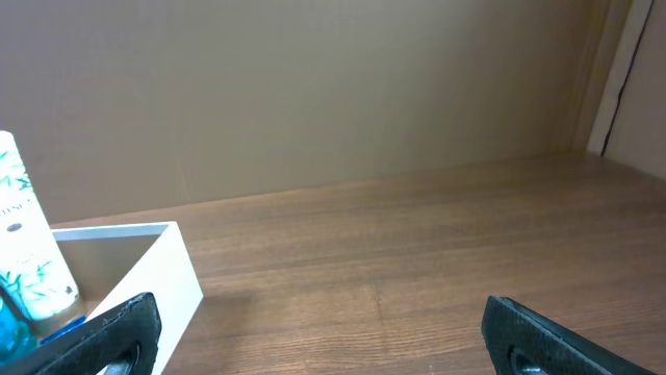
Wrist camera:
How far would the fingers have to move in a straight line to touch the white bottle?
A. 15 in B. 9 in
A
